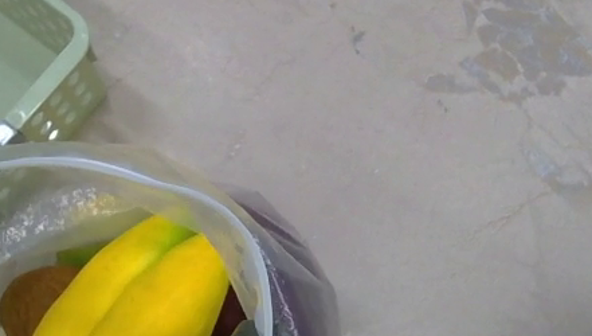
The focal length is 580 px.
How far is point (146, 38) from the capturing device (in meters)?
0.385

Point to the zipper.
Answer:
(30, 161)

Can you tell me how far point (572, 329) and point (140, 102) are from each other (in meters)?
0.299

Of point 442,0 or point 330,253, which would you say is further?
point 442,0

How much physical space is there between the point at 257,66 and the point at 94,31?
0.111 metres

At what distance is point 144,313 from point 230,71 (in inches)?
9.14

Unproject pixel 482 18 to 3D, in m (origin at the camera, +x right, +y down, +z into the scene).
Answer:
(0.125, -0.101, 0.402)

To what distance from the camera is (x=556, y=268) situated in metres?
0.357

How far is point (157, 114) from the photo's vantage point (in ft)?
1.215

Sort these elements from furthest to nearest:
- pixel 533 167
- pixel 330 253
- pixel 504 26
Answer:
pixel 504 26 → pixel 533 167 → pixel 330 253

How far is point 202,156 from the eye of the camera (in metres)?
0.365

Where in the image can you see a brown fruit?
(30, 311)

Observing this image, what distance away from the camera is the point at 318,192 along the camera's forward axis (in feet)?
1.188

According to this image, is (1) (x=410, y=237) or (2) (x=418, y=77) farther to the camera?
(2) (x=418, y=77)

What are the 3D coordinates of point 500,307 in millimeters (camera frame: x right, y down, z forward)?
(121, 83, 349)

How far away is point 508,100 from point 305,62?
134 mm

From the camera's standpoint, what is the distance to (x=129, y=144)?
36.4 cm

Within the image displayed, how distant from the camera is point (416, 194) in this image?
14.39 inches

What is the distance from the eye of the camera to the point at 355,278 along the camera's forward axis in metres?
0.349
